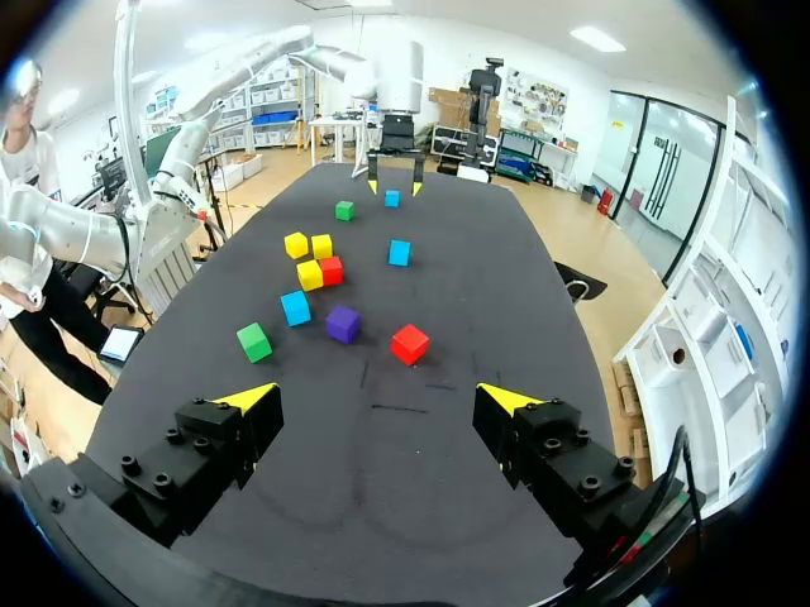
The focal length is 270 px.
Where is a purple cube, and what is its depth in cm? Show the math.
Pixel: (342, 321)
Edges: (335, 338), (350, 309)
Size in the image = sqrt((350 - 335)^2 + (338 - 309)^2) = 33 px
True size ≈ 4.0 cm
Distance from the camera = focal length * true size / size in the image = 270 * 4.0 / 33 = 32.7 cm
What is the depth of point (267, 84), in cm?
323.7
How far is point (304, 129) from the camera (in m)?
3.73
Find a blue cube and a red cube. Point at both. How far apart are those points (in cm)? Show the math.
Blue cube: at (294, 302), depth ≈ 32.1 cm
Red cube: at (409, 344), depth ≈ 29.0 cm
Offset in the image plane ≈ 14.7 cm
Depth offset = 32.1 - 29.0 = 3.1 cm
Straight-line distance = sqrt(offset in the image plane^2 + depth offset^2) = sqrt(14.7^2 + 3.1^2) = 15.0 cm
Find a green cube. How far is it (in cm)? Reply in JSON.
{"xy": [255, 342], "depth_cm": 27.0}
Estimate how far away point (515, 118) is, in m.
3.28
